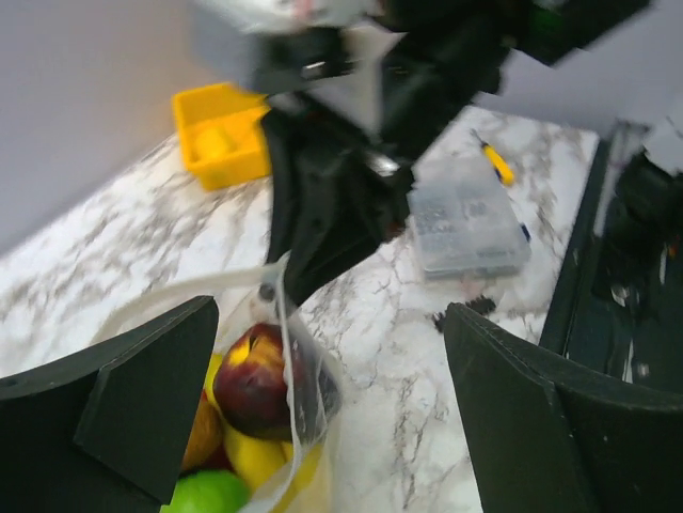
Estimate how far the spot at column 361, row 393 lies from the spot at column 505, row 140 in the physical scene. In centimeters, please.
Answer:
Approx. 51.9 centimeters.
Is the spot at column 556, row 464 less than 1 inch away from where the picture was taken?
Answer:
No.
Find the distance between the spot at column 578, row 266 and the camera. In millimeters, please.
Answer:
Approx. 539 millimeters.
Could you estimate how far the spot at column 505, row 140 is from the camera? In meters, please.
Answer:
Approx. 0.724 meters.
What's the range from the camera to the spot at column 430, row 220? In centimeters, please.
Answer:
Approx. 57.4 centimeters.
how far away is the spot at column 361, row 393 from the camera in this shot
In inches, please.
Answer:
Approx. 17.5 inches.
